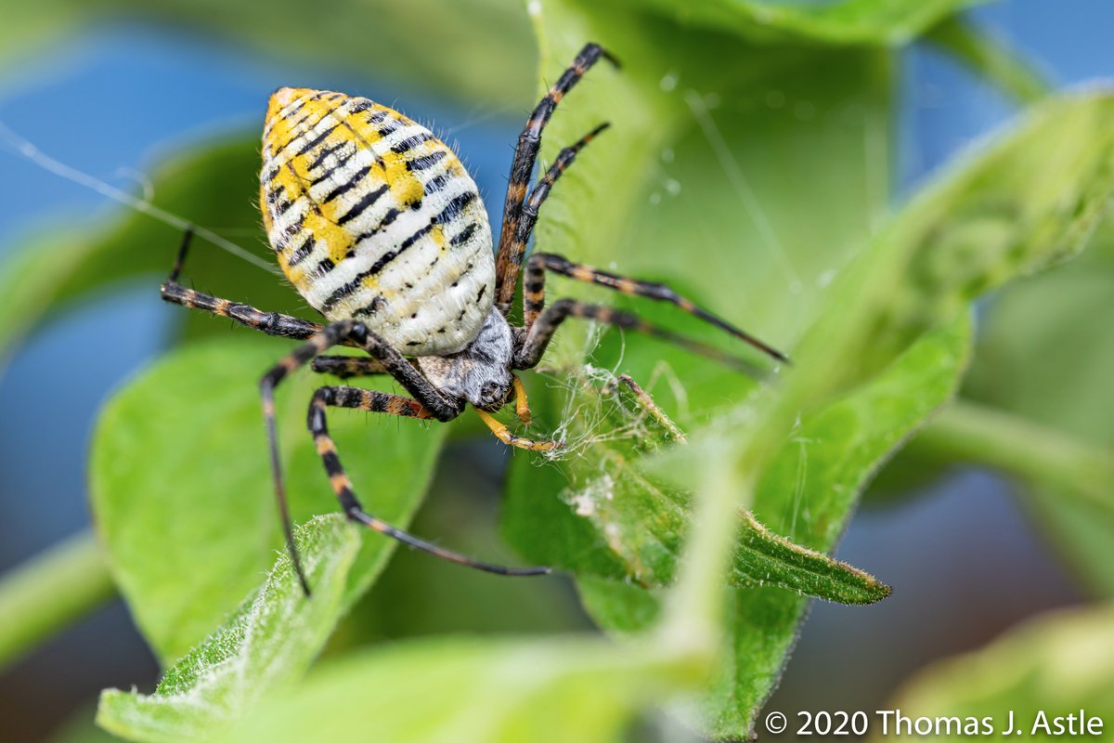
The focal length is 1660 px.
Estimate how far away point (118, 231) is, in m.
0.104
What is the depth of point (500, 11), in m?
0.123
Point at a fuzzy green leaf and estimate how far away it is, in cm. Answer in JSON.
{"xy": [223, 484], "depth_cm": 9.6}
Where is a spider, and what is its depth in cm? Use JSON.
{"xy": [411, 275], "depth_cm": 10.3}
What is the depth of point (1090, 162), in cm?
7.7
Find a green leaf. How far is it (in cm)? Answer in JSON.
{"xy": [645, 507], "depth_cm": 7.5}
